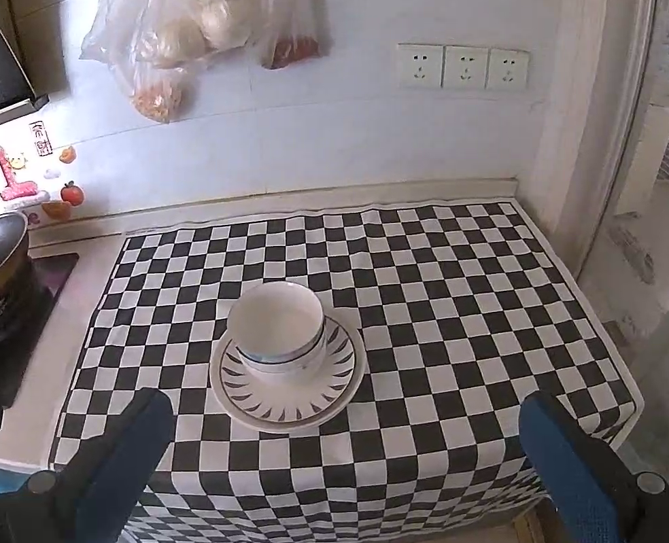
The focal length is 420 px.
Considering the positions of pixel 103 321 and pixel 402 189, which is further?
pixel 402 189

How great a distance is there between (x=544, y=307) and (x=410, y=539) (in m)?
0.764

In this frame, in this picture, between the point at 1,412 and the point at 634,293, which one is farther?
the point at 634,293

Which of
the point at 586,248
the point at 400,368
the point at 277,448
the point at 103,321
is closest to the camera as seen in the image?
the point at 277,448

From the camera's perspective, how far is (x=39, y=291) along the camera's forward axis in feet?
2.316

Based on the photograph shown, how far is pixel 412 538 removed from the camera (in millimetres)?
968

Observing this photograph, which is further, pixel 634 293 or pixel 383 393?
pixel 634 293

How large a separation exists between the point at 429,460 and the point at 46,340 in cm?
65.1

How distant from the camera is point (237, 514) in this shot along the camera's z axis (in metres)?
0.507

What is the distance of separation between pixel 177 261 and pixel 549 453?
0.749 m

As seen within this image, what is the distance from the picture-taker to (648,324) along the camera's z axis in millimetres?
593

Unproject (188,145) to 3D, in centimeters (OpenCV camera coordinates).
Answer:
(-28.3, -24.2, 75.8)

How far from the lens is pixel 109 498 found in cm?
7.3

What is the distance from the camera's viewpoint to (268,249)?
76.5 cm

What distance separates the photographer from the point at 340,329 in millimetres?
560

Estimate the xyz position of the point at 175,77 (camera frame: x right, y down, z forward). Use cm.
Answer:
(-27.8, -33.7, 64.2)

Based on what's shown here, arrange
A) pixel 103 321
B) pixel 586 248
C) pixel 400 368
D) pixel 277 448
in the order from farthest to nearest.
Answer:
pixel 586 248 > pixel 103 321 > pixel 400 368 > pixel 277 448

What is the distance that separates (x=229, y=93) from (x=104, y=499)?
2.447 ft

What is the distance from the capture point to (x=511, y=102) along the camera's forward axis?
2.457ft

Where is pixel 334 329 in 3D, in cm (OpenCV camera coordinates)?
(-0.1, 7.8, 56.4)

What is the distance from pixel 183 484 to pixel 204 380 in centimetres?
15.4

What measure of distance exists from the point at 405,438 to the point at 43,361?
592 mm

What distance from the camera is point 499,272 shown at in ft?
2.272
